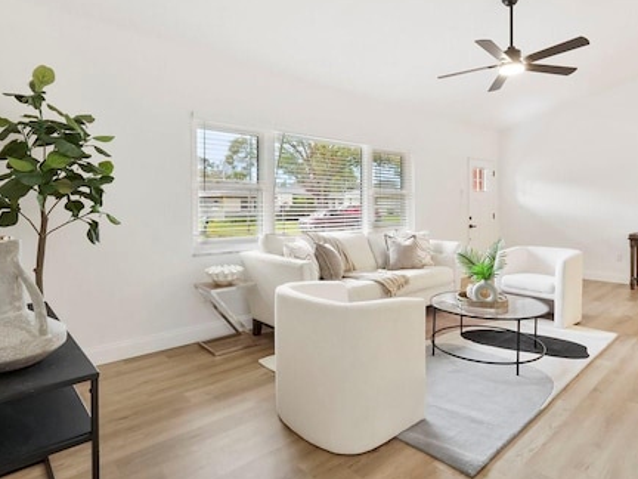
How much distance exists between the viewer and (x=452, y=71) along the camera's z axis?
4524 mm

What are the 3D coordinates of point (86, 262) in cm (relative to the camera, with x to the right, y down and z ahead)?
(-168, 15, 320)

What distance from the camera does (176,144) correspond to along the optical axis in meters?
3.54

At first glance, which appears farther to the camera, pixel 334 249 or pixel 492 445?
pixel 334 249

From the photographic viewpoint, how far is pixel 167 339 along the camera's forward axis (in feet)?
11.8

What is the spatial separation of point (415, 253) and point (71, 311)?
9.97ft

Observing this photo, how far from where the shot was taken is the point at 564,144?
20.6ft

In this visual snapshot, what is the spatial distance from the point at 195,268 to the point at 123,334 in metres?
0.73

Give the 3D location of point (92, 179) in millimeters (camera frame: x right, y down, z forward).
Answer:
(-1264, -346, 2442)

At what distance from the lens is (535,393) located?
2.55m

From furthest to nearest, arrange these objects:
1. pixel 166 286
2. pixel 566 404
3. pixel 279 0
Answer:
pixel 166 286
pixel 279 0
pixel 566 404

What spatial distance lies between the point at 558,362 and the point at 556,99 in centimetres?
461

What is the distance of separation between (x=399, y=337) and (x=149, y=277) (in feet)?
7.37

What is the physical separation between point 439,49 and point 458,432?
3.49 metres

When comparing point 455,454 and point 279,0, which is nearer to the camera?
point 455,454

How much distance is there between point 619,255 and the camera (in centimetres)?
583

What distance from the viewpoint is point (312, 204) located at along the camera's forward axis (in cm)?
461

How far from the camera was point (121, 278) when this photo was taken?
11.0 feet

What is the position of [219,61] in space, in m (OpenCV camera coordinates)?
(-0.89, -1.62, 3.75)

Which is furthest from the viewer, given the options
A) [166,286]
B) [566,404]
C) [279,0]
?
[166,286]

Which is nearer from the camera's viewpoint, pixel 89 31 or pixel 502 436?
pixel 502 436

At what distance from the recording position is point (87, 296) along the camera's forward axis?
3229mm

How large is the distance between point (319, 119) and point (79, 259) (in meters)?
2.65
